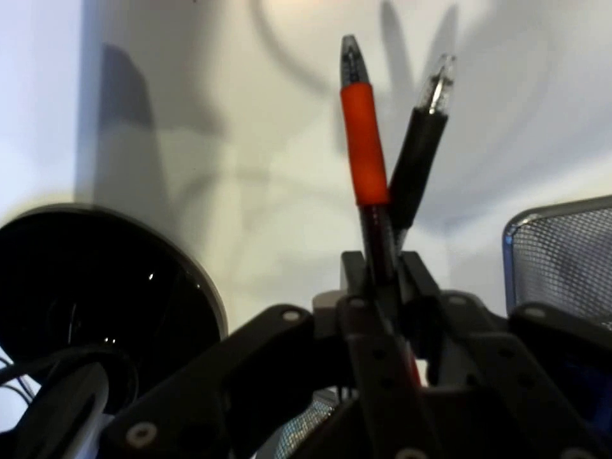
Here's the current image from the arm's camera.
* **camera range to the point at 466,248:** 30.1 centimeters
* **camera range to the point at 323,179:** 28.5 centimeters
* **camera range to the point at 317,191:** 29.0 centimeters
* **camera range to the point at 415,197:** 15.4 centimeters
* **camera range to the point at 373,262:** 15.1 centimeters
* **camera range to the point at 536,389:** 8.7 centimeters
